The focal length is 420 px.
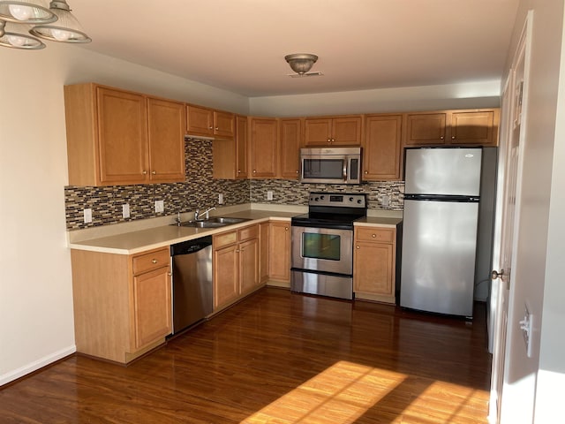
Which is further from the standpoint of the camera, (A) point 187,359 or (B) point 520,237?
(A) point 187,359

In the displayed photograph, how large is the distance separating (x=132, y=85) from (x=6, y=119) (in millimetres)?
1263

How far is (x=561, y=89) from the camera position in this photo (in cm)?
100

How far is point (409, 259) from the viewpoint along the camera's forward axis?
4.35 metres

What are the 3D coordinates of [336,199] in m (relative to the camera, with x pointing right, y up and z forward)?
(0.70, 0.16, 5.39)

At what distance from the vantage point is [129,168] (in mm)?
3438

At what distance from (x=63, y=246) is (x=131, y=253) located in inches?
24.5

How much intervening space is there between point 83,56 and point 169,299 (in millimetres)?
2094

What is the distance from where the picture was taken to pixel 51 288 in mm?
3209

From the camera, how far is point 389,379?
3012 mm

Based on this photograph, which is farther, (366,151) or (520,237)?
(366,151)

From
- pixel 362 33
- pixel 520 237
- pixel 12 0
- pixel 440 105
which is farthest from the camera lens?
pixel 440 105

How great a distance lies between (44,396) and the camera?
2.77 metres

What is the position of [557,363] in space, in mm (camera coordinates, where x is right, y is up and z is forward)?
(659, -363, 1009)

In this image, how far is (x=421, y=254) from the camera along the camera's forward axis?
428 centimetres

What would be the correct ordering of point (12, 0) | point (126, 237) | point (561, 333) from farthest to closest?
1. point (126, 237)
2. point (12, 0)
3. point (561, 333)

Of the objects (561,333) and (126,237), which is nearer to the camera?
(561,333)

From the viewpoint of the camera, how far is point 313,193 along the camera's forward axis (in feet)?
18.1

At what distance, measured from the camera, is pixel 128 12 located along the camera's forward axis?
2574mm

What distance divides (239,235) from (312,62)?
1.94m

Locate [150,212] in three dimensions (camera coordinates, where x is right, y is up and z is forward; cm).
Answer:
(-129, 0, 411)

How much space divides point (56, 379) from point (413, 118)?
4.18 meters

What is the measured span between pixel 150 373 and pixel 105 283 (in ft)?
2.48
